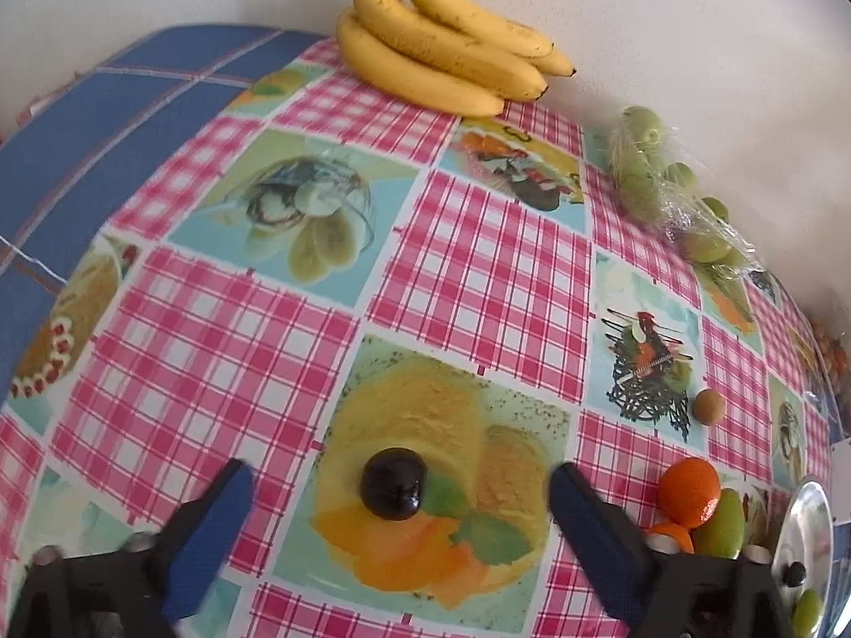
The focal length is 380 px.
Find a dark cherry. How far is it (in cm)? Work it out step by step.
Pixel: (393, 484)
Edges: (360, 477), (424, 490)
Size in the image = √((424 − 360)² + (490 − 477)²) = 65 px
Physical size ≈ 2.4 cm
Depth = focal length × physical size ÷ size in the image = 380 × 2.4 ÷ 65 = 14.0 cm
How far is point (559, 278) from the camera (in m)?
0.22
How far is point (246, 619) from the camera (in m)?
0.12
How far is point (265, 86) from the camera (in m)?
0.25
